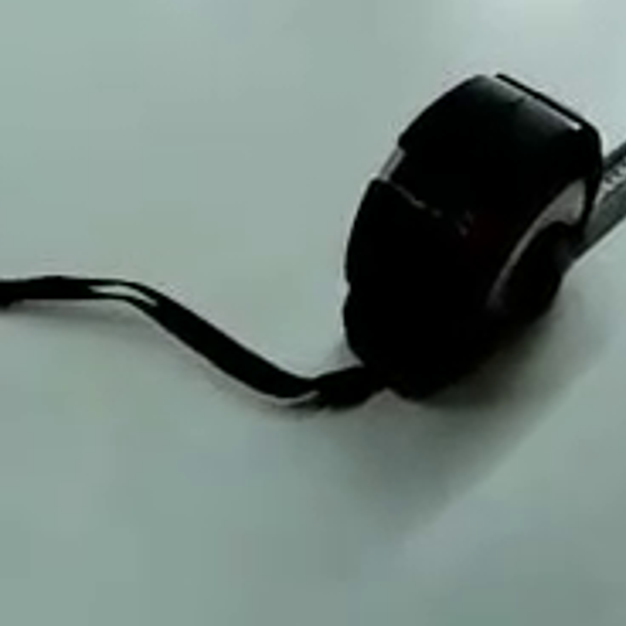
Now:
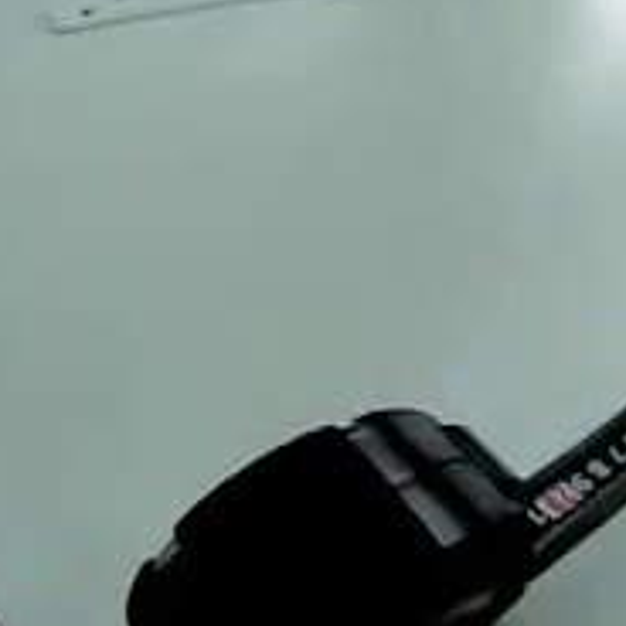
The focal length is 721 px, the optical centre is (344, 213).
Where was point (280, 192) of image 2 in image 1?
[303, 25]
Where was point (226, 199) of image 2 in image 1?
[260, 32]
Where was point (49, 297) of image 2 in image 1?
[136, 106]
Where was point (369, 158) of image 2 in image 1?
[365, 1]
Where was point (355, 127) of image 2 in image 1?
out of view
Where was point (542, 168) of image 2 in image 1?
[504, 7]
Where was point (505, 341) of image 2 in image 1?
hidden
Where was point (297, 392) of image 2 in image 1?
[363, 152]
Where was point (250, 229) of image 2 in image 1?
[287, 51]
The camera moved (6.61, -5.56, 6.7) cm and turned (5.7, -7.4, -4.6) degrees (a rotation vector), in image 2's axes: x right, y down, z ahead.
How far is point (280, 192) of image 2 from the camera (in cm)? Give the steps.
In image 1: (303, 25)
Lens distortion: small
Without the rotation = (303, 25) rotated by (-5.7, 7.4, 4.6) degrees = (408, 101)
Disparity in x = 408 - 280 = 128 px
Pixels from centre = 408 - 344 = 64 px
Depth = (focal length * move right - pixels from centre * move ahead) / disparity = (721 * 6.61 - 64 * 6.7) / 128 = (4765.81 - 428.8) / 128 = 4337.01 / 128 = 33.9 cm
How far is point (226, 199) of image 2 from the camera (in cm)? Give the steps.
In image 1: (260, 32)
Lens distortion: small
Without the rotation = (260, 32) rotated by (-5.7, 7.4, 4.6) degrees = (366, 105)
Disparity in x = 366 - 226 = 140 px
Pixels from centre = 366 - 344 = 22 px
Depth = (focal length * move right - pixels from centre * move ahead) / disparity = (721 * 6.61 - 22 * 6.7) / 140 = (4765.81 - 147.4) / 140 = 4618.41 / 140 = 33.0 cm
